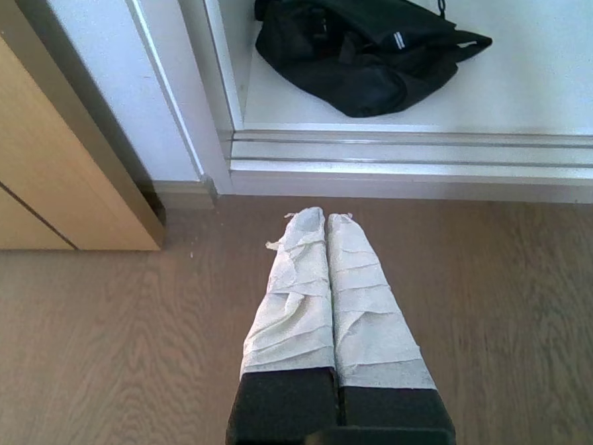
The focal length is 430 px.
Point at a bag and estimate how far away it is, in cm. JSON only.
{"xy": [364, 59], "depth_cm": 72.3}
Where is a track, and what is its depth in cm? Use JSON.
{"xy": [437, 149], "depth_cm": 76.5}
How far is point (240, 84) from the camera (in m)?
0.778
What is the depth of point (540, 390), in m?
0.661
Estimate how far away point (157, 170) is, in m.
0.736
